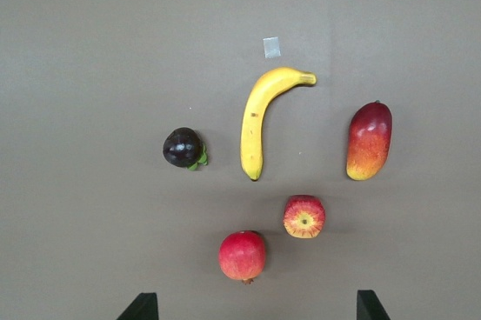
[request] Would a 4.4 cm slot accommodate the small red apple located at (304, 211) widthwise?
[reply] No.
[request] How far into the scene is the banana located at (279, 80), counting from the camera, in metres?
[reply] 0.506 m.
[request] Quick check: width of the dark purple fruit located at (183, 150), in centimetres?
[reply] 5.7 cm.
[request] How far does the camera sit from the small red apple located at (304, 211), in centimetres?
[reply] 51.3 cm.
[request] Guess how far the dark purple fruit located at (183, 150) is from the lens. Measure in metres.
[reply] 0.506 m.
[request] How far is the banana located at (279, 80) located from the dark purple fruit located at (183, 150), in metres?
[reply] 0.179 m.
